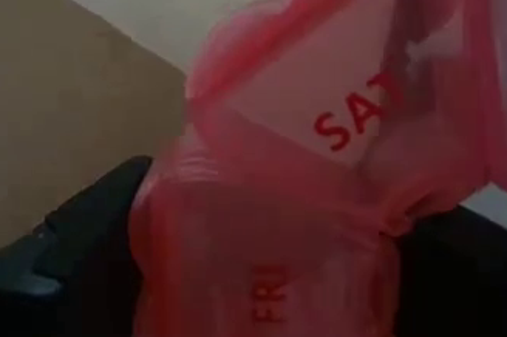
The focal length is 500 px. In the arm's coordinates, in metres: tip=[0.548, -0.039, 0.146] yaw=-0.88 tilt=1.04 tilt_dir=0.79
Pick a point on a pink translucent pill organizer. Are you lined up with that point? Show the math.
Pink translucent pill organizer: pixel (360, 124)
Spot straight below the gripper: (256, 184)
Offset right in the picture ≈ 0.018 m
Offset up in the picture ≈ -0.010 m (measured in the arm's xy plane; from this camera angle, the point appears above the landing spot)
Picture right, in the arm's axes = (cos(yaw), sin(yaw)) = (cos(-0.88), sin(-0.88)) = (0.637, -0.771)
Picture up, in the arm's axes = (-sin(yaw), cos(yaw)) = (0.771, 0.637)
Move = offset right × picture right + offset up × picture up = 0.018 × (0.637, -0.771) + (-0.010) × (0.771, 0.637) = (0.004, -0.020) m
Goal = tip + move = (0.548, -0.039) + (0.004, -0.020) = (0.552, -0.059) m
Length of the move = √(0.004² + (-0.020)²) = 0.02040 m
Lined up (within 0.02 m)? 0.02040 ≥ 0.02, so no
